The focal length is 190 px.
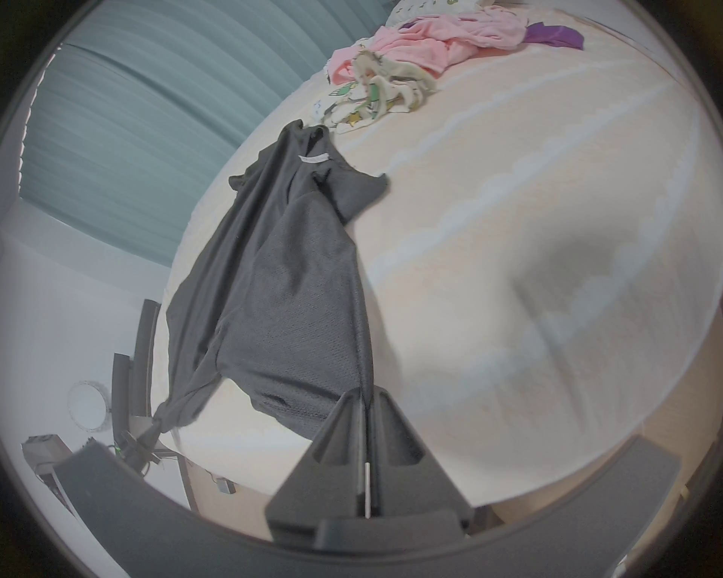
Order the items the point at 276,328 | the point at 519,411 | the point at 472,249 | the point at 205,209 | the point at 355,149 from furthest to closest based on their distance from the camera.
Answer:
the point at 205,209 > the point at 355,149 > the point at 276,328 > the point at 472,249 > the point at 519,411

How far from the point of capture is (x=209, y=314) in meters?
0.196

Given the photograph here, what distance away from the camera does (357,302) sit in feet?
0.352

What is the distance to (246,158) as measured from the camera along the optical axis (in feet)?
1.672

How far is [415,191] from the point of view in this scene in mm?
121

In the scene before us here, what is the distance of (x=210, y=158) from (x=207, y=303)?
170.1 cm

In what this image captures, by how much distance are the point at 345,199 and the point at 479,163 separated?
3.76 inches

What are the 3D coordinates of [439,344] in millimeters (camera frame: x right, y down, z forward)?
(37, 26, 87)

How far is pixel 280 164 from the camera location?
0.247 m

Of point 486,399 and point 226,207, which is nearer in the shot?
point 486,399

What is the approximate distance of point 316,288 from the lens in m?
0.121

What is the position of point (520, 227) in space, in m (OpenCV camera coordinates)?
(0.081, -0.031, 0.079)

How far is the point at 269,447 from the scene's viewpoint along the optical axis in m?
0.117

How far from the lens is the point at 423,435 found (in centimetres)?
7.7

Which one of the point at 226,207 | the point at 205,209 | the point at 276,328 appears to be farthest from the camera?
the point at 205,209

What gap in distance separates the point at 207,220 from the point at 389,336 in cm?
70.6

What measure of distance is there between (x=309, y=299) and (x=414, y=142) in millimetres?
151

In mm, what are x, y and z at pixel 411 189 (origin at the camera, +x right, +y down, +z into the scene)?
(35, -69, 124)

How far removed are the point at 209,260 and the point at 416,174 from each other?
32.3 cm

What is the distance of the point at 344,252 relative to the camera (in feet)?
0.398

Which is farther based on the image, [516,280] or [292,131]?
[292,131]

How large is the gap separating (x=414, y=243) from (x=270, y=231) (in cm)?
15.5

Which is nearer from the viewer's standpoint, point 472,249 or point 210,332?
point 472,249
